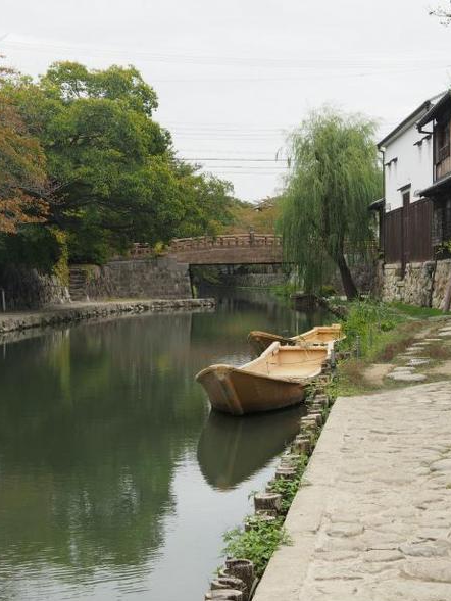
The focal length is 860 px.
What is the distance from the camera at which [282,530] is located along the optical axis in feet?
17.4

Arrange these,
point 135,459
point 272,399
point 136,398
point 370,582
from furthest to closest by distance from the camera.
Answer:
point 136,398 → point 272,399 → point 135,459 → point 370,582

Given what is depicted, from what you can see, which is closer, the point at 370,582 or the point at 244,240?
the point at 370,582

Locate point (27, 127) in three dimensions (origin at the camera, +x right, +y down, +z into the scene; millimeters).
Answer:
(-6442, -5630, 27949)

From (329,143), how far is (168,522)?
28.0 m

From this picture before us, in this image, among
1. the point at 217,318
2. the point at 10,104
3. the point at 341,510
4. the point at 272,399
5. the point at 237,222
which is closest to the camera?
the point at 341,510

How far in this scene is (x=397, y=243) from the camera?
30.7m

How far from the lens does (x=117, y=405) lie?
47.8 feet

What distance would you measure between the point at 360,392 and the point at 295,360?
4.76m

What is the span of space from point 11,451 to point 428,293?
17.1 meters

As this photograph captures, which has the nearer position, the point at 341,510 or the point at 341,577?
the point at 341,577

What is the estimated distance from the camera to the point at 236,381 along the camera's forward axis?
1210 centimetres

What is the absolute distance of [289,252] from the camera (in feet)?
113

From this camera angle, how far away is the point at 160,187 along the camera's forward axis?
105 feet

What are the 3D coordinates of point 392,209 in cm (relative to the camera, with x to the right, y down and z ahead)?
(607, -330, 3134)

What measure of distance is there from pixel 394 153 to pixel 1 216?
574 inches

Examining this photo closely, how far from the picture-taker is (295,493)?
6.38m

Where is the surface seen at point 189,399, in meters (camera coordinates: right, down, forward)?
(-0.64, 1.74, 15.09)

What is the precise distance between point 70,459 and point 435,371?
517 cm

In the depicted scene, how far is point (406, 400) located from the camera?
10039 millimetres

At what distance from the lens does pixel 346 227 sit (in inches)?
1349

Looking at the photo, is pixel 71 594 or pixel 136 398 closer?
pixel 71 594

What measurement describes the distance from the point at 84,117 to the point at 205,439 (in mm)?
19895
